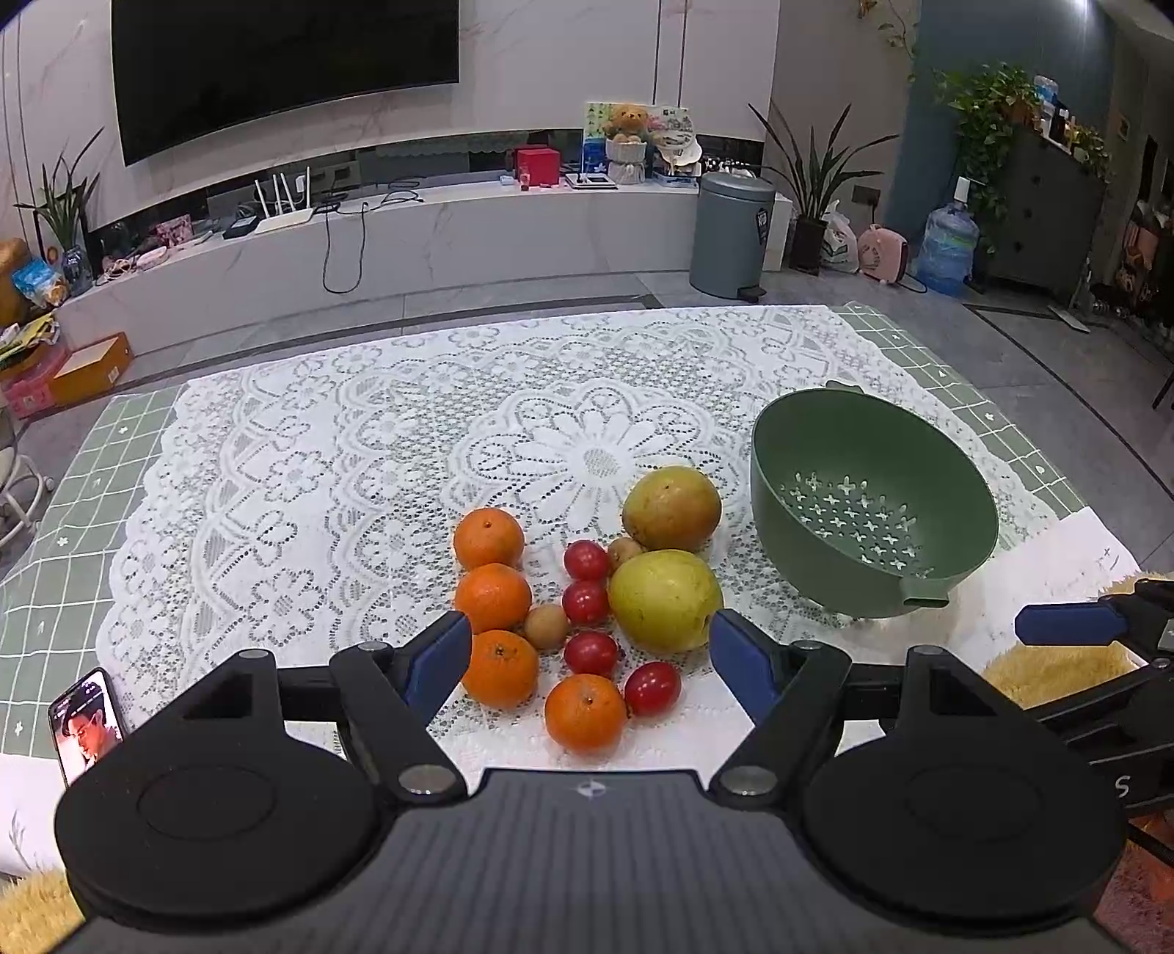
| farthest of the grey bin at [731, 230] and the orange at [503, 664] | grey bin |
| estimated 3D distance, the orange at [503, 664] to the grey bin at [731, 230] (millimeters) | 1659 |
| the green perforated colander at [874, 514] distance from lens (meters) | 0.425 |
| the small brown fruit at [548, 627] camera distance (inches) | 12.6 |
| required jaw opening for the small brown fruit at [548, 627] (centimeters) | 2.7 |
